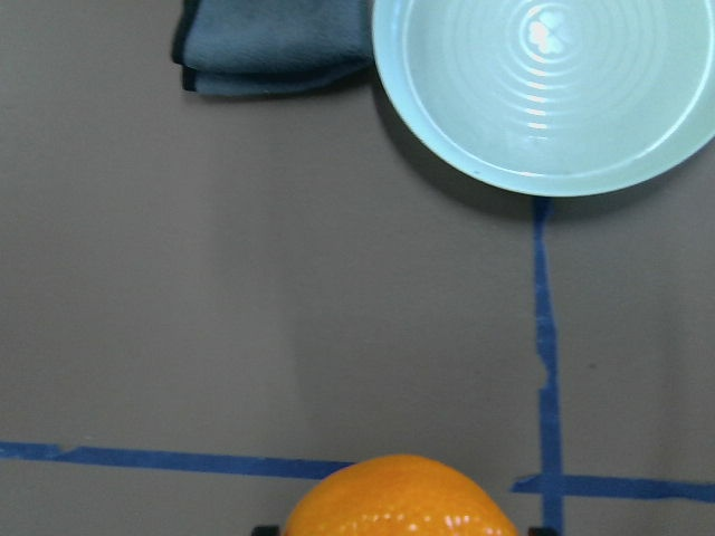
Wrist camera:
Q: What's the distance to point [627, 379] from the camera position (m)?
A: 0.254 m.
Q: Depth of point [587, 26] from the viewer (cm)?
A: 27.5 cm.
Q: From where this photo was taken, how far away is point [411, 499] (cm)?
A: 17.8 cm.
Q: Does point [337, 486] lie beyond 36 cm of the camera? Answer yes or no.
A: No.
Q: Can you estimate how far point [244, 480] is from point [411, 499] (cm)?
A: 13.6 cm.
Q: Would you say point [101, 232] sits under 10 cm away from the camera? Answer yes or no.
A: No.
